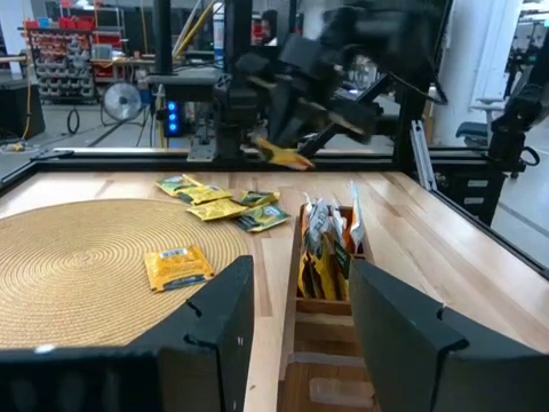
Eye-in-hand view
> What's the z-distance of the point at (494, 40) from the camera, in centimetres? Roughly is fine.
318 centimetres
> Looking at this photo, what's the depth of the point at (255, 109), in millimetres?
698 millimetres
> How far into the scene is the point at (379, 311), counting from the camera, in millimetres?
84 millimetres
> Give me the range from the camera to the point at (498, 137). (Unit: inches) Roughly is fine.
32 inches
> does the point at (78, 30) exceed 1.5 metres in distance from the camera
Yes
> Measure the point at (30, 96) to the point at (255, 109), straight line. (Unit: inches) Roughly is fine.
139 inches
